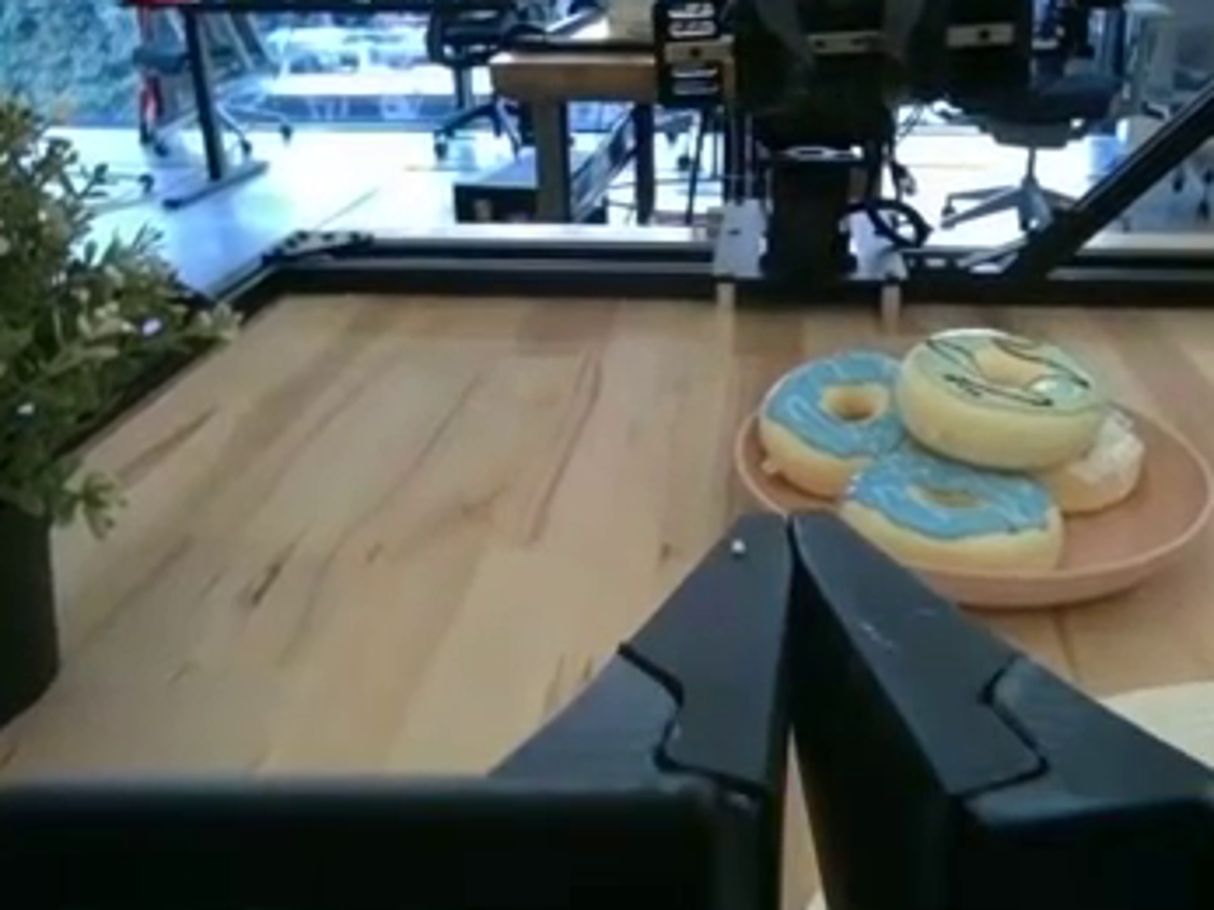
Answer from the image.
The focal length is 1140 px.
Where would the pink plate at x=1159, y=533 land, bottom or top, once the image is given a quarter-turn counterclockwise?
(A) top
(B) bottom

A

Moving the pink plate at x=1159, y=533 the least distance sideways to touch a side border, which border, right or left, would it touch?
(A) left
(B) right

B

